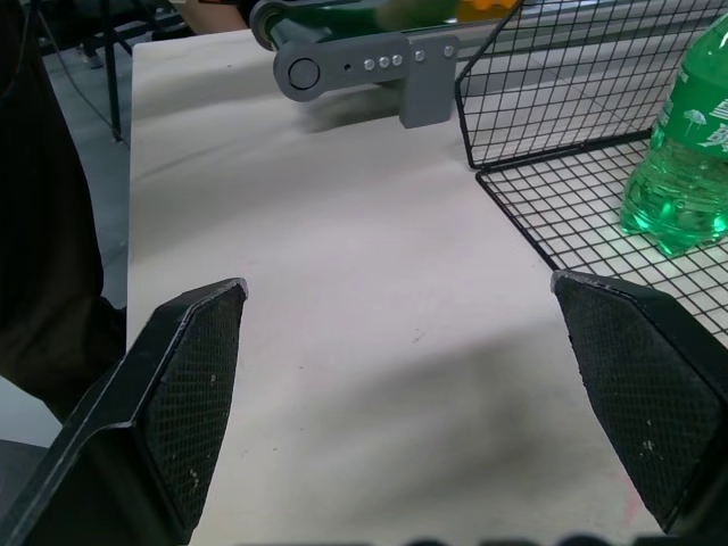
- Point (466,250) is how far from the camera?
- Maybe 26.3 centimeters.
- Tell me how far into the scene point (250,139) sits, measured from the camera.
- 36.0 centimeters from the camera.
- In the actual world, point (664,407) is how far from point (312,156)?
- I get 30.3 centimeters.
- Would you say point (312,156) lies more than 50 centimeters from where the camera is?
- No
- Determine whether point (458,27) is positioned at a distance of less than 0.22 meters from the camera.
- No
